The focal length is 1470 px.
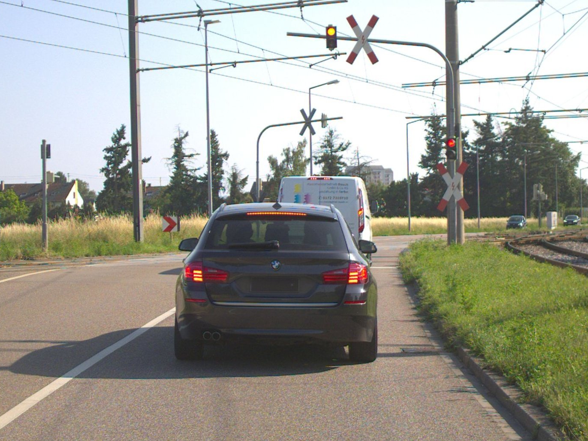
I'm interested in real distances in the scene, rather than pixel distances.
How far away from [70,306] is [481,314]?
6291 mm

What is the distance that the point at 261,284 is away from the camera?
1264cm

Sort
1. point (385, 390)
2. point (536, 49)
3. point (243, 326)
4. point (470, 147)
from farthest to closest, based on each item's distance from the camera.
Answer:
point (536, 49)
point (470, 147)
point (243, 326)
point (385, 390)

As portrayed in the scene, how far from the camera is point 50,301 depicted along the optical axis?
20.8 meters

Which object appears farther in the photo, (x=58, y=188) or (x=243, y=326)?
(x=58, y=188)

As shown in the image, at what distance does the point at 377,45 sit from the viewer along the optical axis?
122ft

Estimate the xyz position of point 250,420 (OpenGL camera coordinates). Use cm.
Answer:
(-30, -137, -1015)

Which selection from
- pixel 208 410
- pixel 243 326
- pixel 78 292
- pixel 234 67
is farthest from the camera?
pixel 234 67

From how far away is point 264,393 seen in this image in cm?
1164

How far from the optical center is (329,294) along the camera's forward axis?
41.3ft

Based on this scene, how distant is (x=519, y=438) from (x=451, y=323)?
7630 millimetres

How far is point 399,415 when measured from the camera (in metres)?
10.4

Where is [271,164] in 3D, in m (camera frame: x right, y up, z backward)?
(-1.02, 2.54, -67.62)

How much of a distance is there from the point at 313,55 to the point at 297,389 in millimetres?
33186

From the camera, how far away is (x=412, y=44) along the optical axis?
37.2 metres

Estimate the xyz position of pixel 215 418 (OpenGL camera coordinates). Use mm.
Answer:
(-546, -1360, -10169)

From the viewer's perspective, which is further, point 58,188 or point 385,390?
point 58,188

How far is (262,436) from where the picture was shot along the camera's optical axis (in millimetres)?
9472

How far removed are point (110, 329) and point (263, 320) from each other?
15.2 feet

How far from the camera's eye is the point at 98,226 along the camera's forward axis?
158ft

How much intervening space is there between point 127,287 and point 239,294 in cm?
1179

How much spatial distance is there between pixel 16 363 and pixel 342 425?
14.8 ft

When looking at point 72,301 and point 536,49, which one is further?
point 536,49
